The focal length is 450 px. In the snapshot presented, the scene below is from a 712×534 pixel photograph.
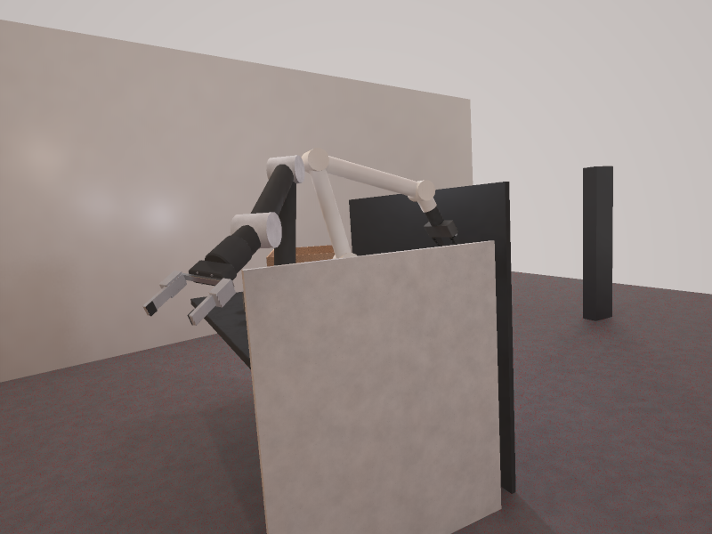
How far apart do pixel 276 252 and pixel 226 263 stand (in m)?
0.379

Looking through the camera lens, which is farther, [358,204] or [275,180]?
[358,204]

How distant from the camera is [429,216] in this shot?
1549 mm

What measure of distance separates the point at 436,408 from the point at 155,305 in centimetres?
89.6

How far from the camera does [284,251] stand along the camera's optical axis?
4.030 ft

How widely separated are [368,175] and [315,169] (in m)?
0.179

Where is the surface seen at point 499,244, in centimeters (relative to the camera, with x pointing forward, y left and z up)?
(151.7, -48.9, 7.7)

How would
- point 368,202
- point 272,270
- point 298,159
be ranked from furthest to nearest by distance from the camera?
1. point 368,202
2. point 298,159
3. point 272,270

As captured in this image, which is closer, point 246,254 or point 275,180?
point 246,254

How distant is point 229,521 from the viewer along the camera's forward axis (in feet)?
5.087

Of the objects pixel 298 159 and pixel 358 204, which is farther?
pixel 358 204

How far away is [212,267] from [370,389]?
1.982 feet

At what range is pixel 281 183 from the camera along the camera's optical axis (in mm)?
1143

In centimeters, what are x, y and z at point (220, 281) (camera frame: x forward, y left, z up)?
(81.5, 24.8, -2.7)

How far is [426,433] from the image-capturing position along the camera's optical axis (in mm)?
1349

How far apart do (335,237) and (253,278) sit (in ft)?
1.345

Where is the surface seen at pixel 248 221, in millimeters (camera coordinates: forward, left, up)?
(954, 230, 98)

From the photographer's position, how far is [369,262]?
3.965 feet

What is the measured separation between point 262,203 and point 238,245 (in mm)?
175

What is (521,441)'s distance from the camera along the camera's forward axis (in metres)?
1.945

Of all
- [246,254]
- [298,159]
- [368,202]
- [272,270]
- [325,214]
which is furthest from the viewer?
[368,202]

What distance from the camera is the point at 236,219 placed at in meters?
0.966

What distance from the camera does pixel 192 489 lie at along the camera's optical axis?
1.749 m
